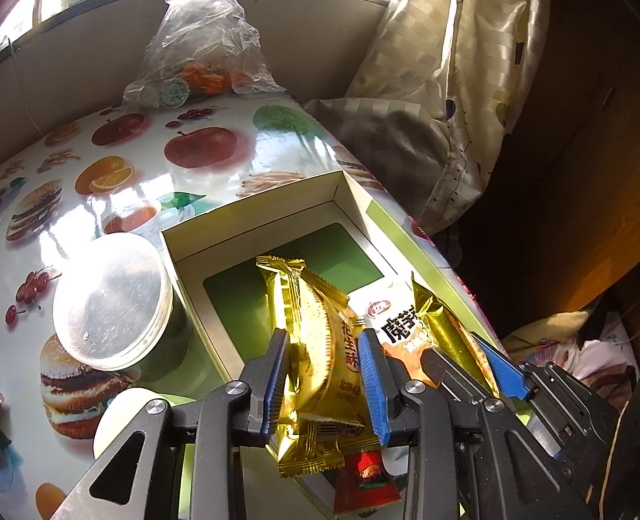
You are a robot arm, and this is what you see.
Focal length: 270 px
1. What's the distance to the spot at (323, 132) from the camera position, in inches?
12.1 inches
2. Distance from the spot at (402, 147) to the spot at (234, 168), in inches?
14.5 inches
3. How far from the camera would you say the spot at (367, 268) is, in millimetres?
202 millimetres
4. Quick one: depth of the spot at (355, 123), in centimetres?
48.5 centimetres
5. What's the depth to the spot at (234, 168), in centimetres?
24.1 centimetres
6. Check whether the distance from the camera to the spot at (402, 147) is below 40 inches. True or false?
true
